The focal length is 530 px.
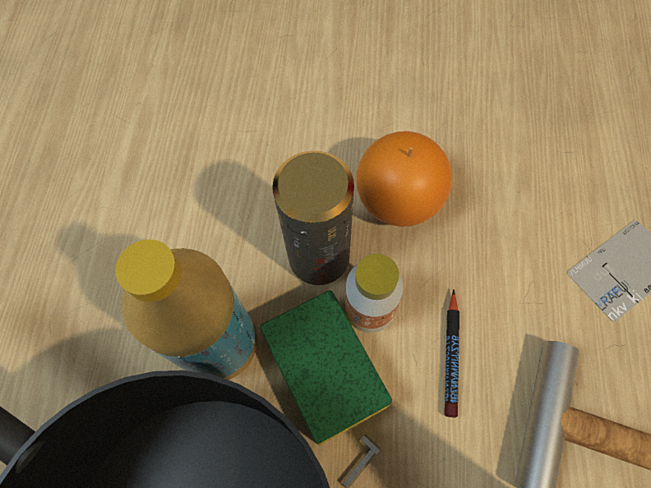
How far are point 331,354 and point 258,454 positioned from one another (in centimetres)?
9.4

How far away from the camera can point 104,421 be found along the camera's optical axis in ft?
1.161

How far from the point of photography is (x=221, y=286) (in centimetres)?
31.5

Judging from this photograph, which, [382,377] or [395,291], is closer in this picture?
[395,291]

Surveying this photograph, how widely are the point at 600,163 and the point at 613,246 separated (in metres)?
0.083

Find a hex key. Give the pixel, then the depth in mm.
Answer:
(362,461), 392 mm

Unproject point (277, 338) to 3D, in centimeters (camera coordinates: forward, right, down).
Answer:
(40.0, -3.6, 7.1)

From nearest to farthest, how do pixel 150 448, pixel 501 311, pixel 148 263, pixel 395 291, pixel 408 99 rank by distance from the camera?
pixel 148 263 → pixel 395 291 → pixel 150 448 → pixel 501 311 → pixel 408 99

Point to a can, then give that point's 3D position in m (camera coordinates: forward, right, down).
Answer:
(316, 214), at (0.330, -0.006, -0.018)

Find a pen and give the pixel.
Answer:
(452,359)

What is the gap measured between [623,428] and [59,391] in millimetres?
430

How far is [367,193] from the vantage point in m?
0.430

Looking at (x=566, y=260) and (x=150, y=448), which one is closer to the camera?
(x=150, y=448)

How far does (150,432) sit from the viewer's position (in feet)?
1.329

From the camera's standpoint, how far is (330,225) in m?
0.342

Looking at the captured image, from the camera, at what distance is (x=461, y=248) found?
463 mm

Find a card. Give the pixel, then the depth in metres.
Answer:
(618, 271), 0.451 metres

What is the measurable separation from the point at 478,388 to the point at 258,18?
1.425 feet

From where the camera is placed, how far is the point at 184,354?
31.8 cm

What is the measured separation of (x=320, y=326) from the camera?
1.322 feet

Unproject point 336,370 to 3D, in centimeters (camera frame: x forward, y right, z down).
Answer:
(39.0, 0.8, 9.3)
